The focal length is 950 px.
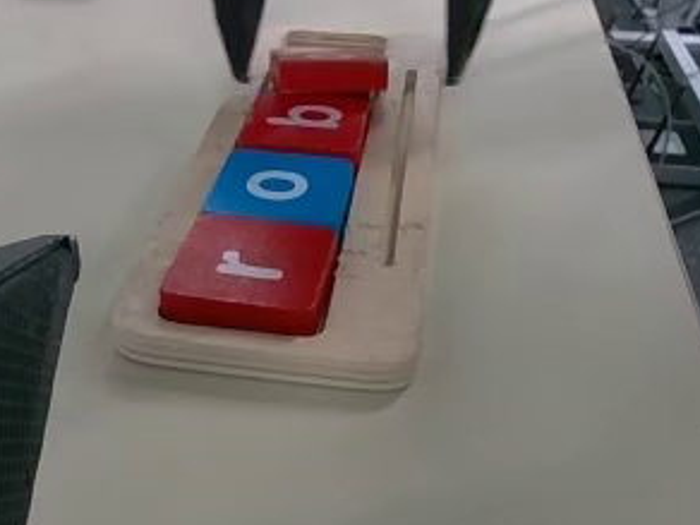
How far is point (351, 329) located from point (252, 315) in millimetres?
19

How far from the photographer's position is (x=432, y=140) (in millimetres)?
252

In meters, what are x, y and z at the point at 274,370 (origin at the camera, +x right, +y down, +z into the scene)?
(-0.015, 0.020, 0.181)

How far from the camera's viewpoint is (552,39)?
352 millimetres

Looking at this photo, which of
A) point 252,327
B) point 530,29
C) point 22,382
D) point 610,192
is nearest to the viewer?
point 22,382

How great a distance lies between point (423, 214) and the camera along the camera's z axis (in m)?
0.223

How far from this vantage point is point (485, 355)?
0.199 meters

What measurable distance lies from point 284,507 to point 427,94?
0.148 metres

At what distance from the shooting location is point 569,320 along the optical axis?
210 mm

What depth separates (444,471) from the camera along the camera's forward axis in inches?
6.73

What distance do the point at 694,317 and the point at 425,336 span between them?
0.061 meters

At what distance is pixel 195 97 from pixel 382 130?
0.074 metres

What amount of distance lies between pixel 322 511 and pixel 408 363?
3.6 centimetres

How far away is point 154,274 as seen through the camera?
0.201 m

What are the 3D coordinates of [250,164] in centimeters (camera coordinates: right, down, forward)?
(-2.4, -2.4, 22.7)

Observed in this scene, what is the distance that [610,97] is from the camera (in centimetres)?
30.8

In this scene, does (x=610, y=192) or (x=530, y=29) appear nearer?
(x=610, y=192)

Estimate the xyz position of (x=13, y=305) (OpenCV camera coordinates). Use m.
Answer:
(-0.030, 0.004, 0.083)

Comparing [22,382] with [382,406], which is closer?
[22,382]

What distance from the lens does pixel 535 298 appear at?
21.7 cm

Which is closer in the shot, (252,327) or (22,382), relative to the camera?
(22,382)

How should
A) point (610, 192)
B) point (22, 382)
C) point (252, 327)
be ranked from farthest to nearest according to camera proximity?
1. point (610, 192)
2. point (252, 327)
3. point (22, 382)

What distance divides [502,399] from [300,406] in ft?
0.131
